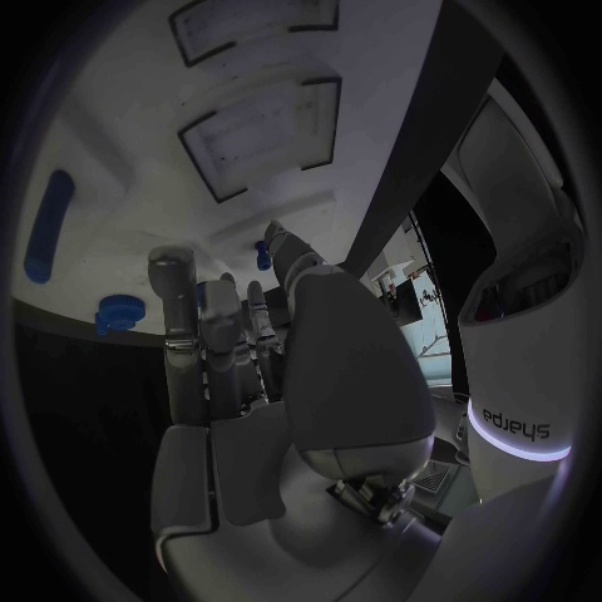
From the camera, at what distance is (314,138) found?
6.7 cm

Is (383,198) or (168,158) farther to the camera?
(383,198)

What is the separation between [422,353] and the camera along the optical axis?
302.0 cm

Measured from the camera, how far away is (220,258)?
0.496 ft

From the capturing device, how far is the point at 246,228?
12.7 cm

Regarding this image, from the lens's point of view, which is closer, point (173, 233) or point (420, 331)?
point (173, 233)

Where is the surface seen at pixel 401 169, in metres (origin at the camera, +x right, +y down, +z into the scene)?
(0.102, -0.101, 0.125)

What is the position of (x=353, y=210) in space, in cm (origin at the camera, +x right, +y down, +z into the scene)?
(5.9, -7.6, 16.2)

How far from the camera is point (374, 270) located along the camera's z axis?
1.466 m

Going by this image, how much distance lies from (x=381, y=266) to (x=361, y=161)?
150.3 centimetres

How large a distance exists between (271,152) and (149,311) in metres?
0.235

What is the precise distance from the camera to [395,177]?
0.437ft

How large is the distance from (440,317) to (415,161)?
3642 millimetres

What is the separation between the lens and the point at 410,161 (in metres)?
0.117

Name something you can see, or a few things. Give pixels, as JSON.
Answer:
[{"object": "board", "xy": [151, 102]}]

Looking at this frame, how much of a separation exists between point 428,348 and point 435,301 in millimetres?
827

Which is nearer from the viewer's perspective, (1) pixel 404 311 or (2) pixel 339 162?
(2) pixel 339 162

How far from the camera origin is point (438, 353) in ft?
8.809
